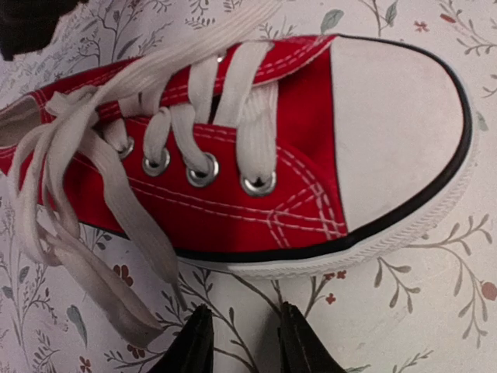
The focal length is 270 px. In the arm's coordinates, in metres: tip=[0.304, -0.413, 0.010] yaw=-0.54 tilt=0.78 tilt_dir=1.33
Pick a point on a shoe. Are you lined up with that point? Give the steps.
Shoe: at (327, 151)
Where the gripper would land if lowered straight down: (251, 313)
Error right in the image ~ 0.033 m
Error up in the image ~ 0.050 m
Image right, in the arm's axes = (cos(yaw), sin(yaw)) = (cos(-0.54), sin(-0.54)) = (0.858, -0.514)
Image up, in the arm's axes = (-sin(yaw), cos(yaw)) = (0.514, 0.858)
Move = error right * image right + error up * image up = 0.033 * (0.858, -0.514) + 0.050 * (0.514, 0.858) = (0.054, 0.026) m
Target = tip + move = (0.304, -0.413) + (0.054, 0.026) = (0.358, -0.387) m
Length of the move = sqrt(0.054**2 + 0.026**2) = 0.060 m
Lined up (within 0.02 m)? 0.060 >= 0.02, so no
